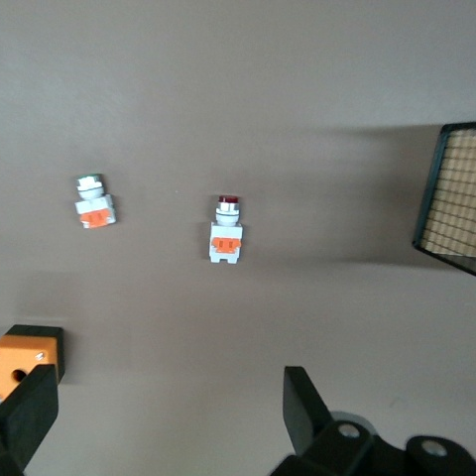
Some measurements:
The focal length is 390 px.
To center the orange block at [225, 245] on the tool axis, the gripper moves 5cm to the right and 3cm up.
